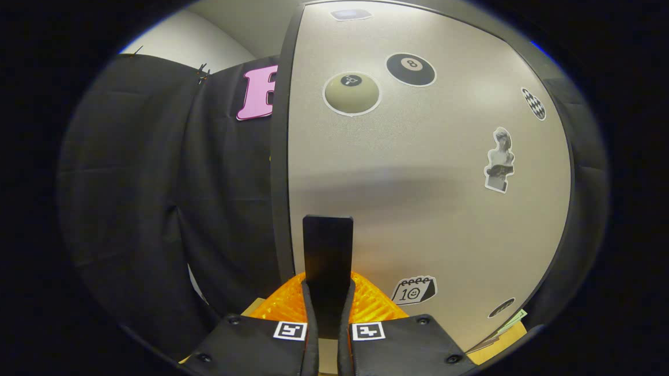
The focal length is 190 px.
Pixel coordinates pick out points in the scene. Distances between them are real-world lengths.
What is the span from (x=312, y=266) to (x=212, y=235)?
2.963ft

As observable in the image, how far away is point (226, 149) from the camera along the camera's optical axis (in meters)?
0.763

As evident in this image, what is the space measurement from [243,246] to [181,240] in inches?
15.95

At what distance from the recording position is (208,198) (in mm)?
749

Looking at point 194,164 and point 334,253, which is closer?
point 334,253

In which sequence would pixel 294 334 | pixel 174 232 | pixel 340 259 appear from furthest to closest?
pixel 174 232
pixel 340 259
pixel 294 334

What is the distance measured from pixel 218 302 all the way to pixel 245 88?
1.480 metres

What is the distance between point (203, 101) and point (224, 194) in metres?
0.674

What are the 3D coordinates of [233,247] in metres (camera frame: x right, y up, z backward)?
(-0.496, -0.328, -0.764)

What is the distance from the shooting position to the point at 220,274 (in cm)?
78.1

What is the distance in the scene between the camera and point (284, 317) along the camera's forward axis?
75 millimetres

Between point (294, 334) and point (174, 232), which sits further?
point (174, 232)

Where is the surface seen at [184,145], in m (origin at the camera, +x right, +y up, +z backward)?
(-0.818, 0.280, -0.745)

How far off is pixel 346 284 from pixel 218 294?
47.49 inches

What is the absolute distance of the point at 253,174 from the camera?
0.756 meters

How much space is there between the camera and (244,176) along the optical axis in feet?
2.479

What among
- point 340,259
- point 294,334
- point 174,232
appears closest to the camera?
point 294,334

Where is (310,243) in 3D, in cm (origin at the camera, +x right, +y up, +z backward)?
(-1.6, -4.1, -11.4)

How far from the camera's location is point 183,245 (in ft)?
2.387

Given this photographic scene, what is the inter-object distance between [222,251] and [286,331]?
947mm

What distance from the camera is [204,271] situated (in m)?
0.769

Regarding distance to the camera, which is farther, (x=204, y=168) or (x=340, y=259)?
(x=204, y=168)

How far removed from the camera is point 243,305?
0.818 meters
